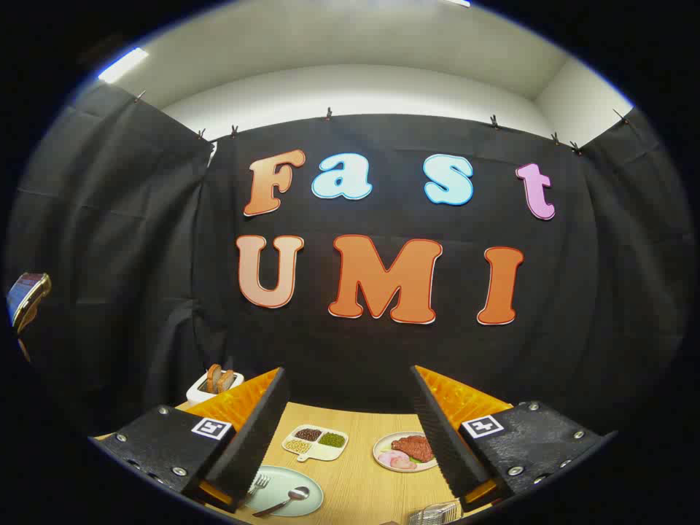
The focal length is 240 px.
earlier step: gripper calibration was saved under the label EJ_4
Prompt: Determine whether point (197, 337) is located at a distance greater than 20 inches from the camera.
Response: yep

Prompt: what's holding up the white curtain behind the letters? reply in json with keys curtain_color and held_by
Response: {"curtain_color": "black, not white", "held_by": "small clips along the top edge"}

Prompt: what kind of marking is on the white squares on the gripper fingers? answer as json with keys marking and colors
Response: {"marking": "square fiducial-style tag", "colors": ["black", "white"]}

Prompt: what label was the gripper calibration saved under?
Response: it was saved under the label EJ_4.

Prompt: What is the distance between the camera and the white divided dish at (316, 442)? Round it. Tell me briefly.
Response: The white divided dish at (316, 442) appears at a camera distance of 18 inches.

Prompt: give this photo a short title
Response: gripper facing a fast umi sign

